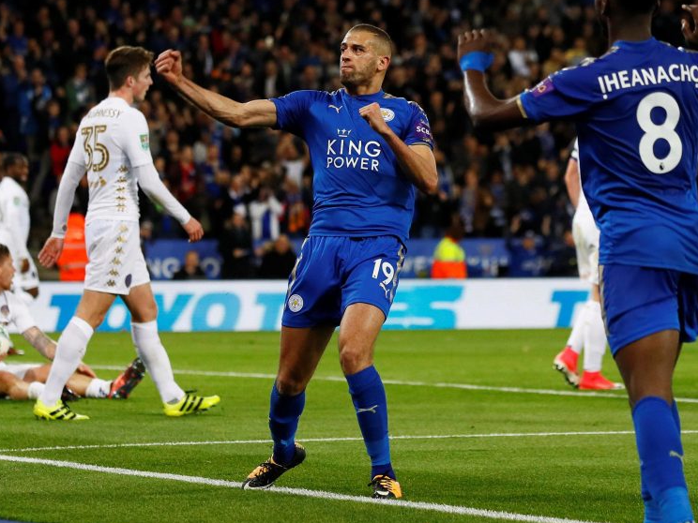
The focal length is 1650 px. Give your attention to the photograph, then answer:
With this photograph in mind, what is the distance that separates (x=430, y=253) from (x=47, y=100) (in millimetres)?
6733

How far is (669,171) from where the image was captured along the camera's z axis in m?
6.00

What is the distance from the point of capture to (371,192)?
315 inches

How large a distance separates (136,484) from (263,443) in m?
2.00

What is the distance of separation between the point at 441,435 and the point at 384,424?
2.86m

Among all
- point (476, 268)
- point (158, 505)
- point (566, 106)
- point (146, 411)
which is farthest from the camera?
point (476, 268)

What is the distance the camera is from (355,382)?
784cm

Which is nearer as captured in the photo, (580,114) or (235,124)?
(580,114)

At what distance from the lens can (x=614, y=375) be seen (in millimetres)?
16308

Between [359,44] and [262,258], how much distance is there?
1794cm

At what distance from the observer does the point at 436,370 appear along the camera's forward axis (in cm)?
1686

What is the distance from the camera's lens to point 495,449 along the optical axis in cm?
989

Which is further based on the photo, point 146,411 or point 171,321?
point 171,321

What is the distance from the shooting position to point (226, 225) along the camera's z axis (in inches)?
1027

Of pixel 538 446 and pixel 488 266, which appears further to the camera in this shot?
pixel 488 266

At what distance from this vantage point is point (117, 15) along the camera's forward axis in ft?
97.3

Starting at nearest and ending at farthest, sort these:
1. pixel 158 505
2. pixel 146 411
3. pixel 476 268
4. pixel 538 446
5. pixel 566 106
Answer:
1. pixel 566 106
2. pixel 158 505
3. pixel 538 446
4. pixel 146 411
5. pixel 476 268

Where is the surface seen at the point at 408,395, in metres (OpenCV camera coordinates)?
(0.51, 1.14, 13.99)

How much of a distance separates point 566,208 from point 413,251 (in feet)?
10.1

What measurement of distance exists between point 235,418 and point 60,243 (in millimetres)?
1787

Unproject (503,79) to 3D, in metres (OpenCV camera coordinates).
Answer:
(2.89, -3.42, 30.87)

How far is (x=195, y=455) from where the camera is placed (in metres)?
9.56

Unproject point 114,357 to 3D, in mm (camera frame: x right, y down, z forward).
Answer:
(-2638, 1084, 18561)
